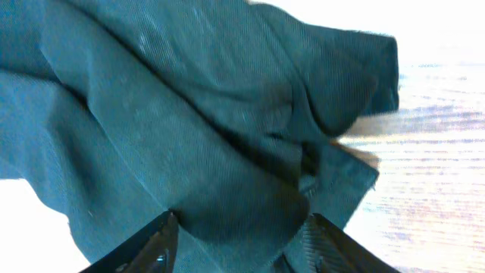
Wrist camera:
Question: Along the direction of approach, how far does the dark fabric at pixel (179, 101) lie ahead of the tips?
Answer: 3.2cm

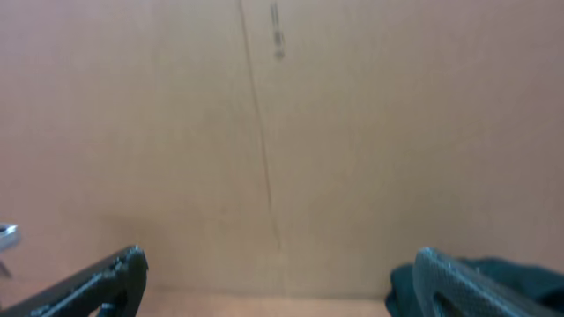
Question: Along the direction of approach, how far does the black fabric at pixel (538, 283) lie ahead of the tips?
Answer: 15.9cm

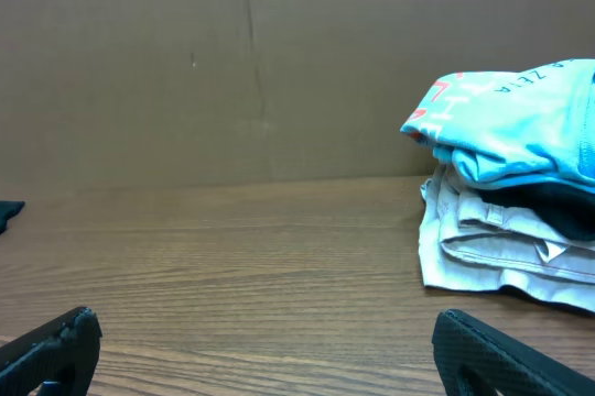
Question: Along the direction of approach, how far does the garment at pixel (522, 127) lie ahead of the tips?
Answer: 22.8cm

